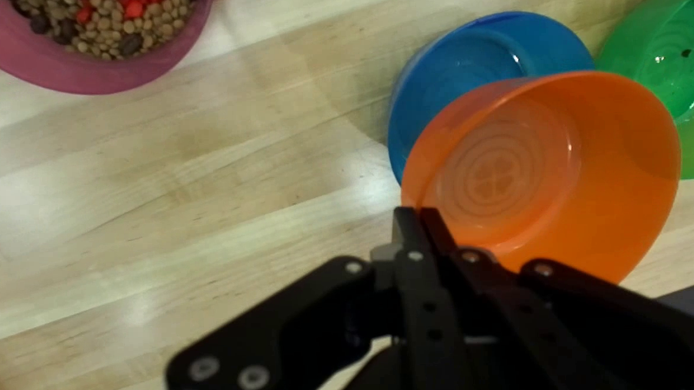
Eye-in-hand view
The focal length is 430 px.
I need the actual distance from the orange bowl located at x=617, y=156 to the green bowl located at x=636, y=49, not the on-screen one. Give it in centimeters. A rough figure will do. 10
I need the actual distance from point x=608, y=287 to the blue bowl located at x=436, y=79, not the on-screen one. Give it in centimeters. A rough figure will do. 16
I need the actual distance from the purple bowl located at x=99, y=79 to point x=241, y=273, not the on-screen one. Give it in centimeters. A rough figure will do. 16
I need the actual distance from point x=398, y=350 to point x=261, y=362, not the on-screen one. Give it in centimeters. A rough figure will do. 3
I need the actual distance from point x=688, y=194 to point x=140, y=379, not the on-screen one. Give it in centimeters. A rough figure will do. 45
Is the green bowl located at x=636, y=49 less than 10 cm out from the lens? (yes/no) No.
